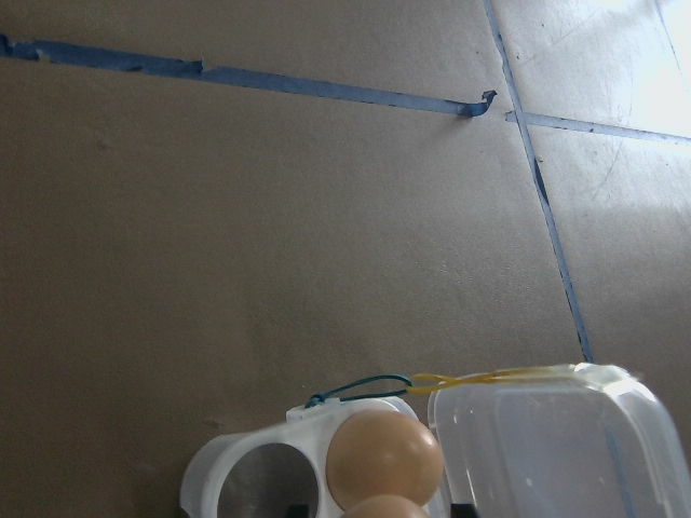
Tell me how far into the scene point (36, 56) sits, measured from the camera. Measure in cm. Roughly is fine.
21 cm.
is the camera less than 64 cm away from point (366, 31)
Yes.
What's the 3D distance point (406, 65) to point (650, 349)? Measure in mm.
324 mm.
